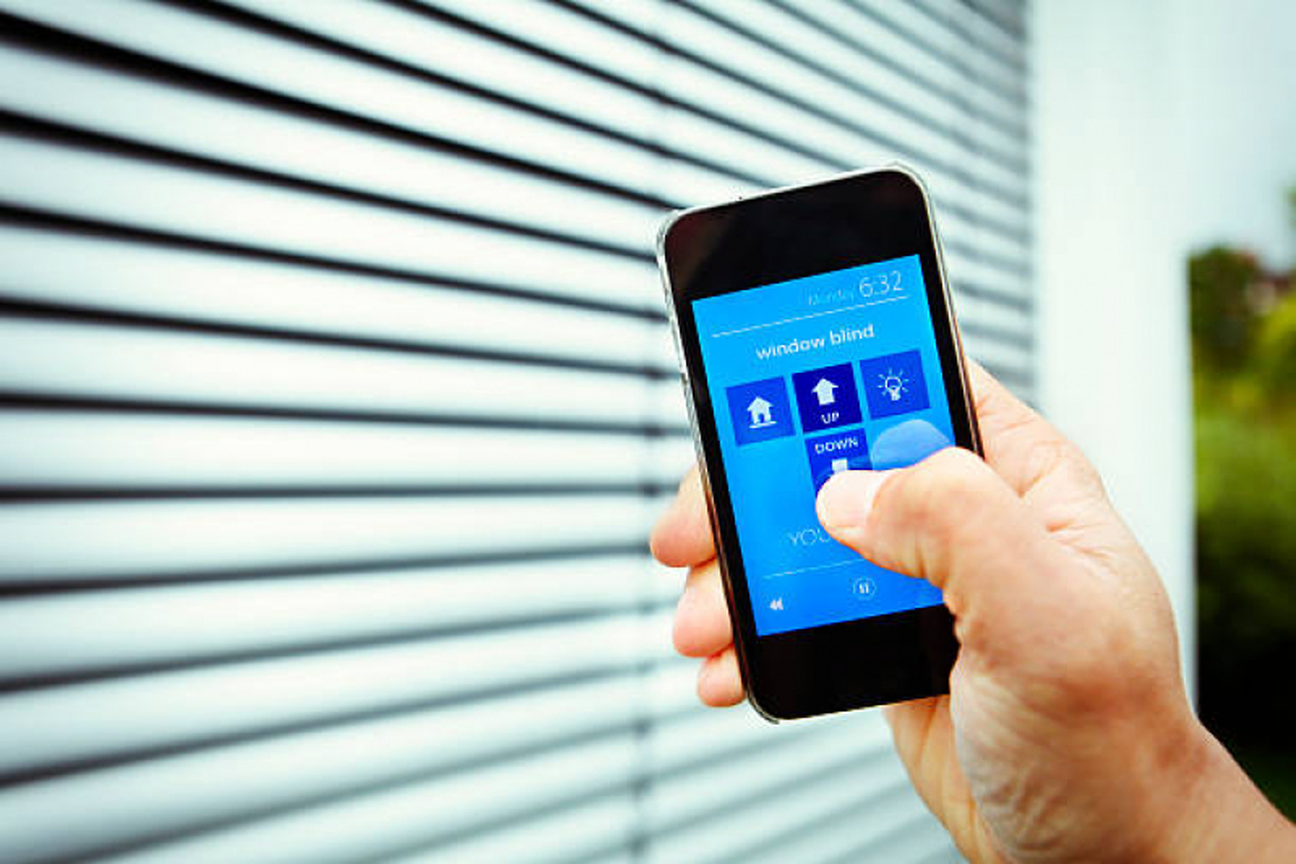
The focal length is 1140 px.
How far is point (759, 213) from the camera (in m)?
0.24
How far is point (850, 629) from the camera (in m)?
0.24
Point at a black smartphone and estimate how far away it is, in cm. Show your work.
Pixel: (813, 410)
Opposite edges: (803, 187), (832, 707)
Size in the image = √((832 − 803)² + (707 − 187)²) = 521 px
Actual size ≈ 11.0 cm
Depth = focal length × actual size ÷ size in the image = 1140 × 11.0 ÷ 521 = 24.1 cm
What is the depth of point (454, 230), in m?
0.28
